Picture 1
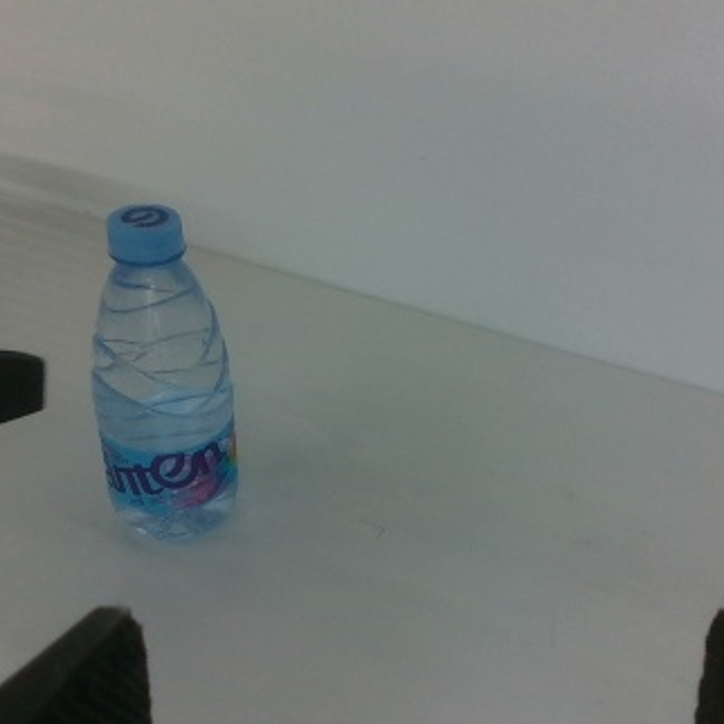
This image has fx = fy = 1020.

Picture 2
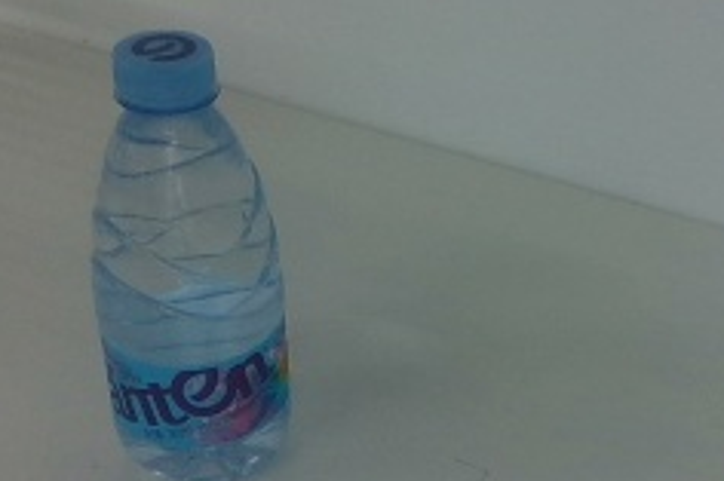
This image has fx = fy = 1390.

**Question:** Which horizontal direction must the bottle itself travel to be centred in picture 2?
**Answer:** Right

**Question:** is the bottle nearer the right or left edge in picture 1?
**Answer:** Left

